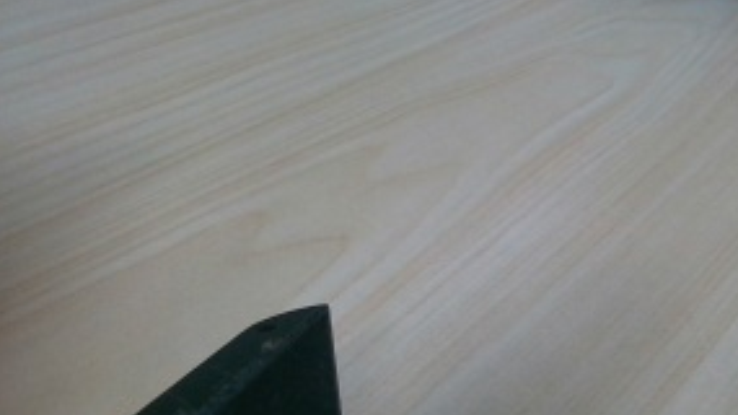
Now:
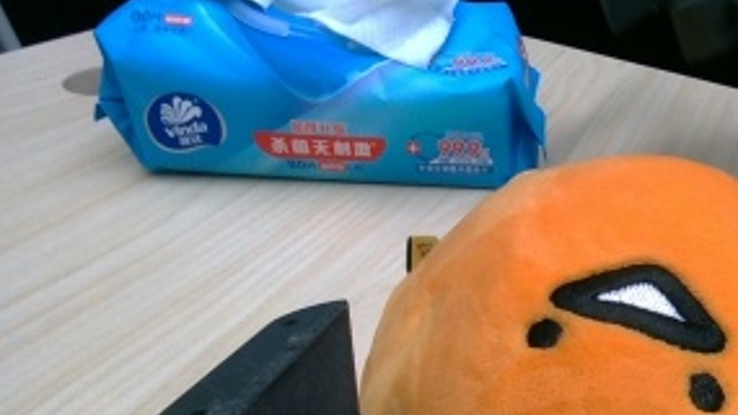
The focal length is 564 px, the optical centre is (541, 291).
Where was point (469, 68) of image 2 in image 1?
out of view
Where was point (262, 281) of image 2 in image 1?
[452, 18]
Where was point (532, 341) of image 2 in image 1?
out of view
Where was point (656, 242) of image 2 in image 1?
out of view
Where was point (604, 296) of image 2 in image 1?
out of view
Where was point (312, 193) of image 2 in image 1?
out of view
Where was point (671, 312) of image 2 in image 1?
out of view
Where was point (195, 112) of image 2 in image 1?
out of view
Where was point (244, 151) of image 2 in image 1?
out of view
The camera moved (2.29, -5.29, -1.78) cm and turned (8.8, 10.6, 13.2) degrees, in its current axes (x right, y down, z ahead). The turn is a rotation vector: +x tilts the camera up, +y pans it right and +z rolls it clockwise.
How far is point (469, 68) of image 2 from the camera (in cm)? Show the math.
Same point in image 1: out of view, so can't triangulate
Estimated depth ≈ 27.8 cm
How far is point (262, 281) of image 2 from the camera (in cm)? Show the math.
Same point in image 1: (452, 18)
Lens distortion: small
Without the rotation = (452, 18) rotated by (-8.8, -10.6, -13.2) degrees = (298, 145)
Shift in y = 145 − 281 = -136 px
Pixels from centre = 145 − 291 = -146 px
Depth = (focal length × move down − pixels from centre × move ahead) / shift = (564 × (-5.29) − (-146) × (-1.78)) / (-136) = (-2983.56 − 259.88) / (-136) = -3243.44 / (-136) = 23.8 cm
